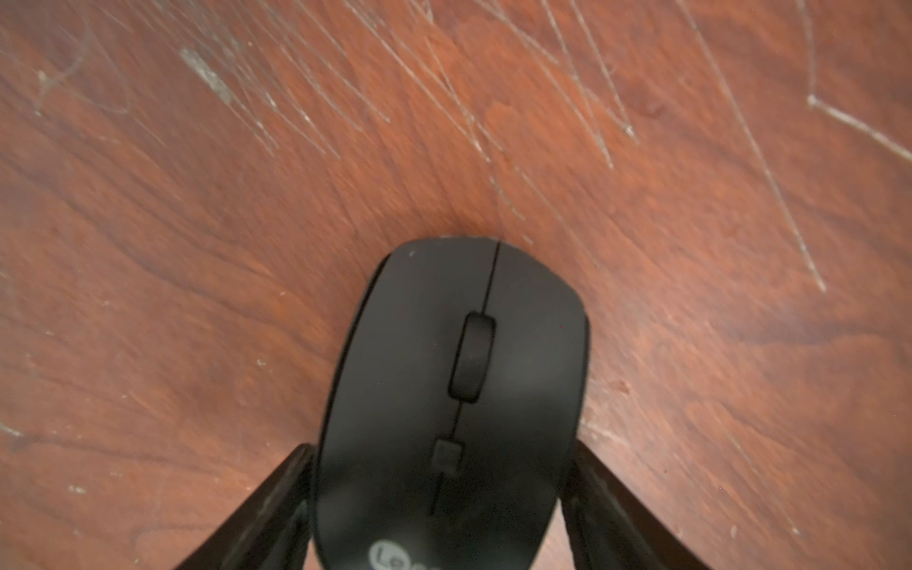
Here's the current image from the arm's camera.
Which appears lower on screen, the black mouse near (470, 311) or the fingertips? the fingertips
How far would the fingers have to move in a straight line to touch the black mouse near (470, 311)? 0.049 m
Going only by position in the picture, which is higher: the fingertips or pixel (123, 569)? the fingertips
